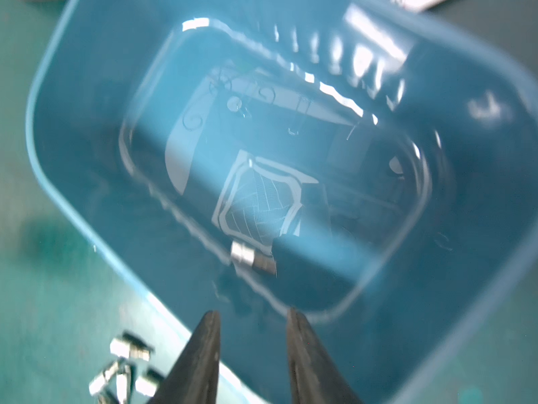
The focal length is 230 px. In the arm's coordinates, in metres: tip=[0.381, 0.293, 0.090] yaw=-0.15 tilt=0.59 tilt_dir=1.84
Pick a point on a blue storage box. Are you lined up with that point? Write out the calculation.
Blue storage box: at (327, 133)
Spot straight below the gripper: (272, 280)
Gap right in the image: about 0.039 m
Gap up in the image: about 0.097 m
Image right, in the arm's axes = (cos(yaw), sin(yaw)) = (cos(-0.15), sin(-0.15)) = (0.989, -0.149)
Image up, in the arm's axes = (-sin(yaw), cos(yaw)) = (0.149, 0.989)
Move = gap right * image right + gap up * image up = 0.039 * (0.989, -0.149) + 0.097 * (0.149, 0.989) = (0.053, 0.090) m
New position = tip + move = (0.381, 0.293) + (0.053, 0.090) = (0.434, 0.383) m
Length of the move = sqrt(0.053^2 + 0.090^2) = 0.104 m
Lined up (within 0.02 m)? 0.104 >= 0.02, so no
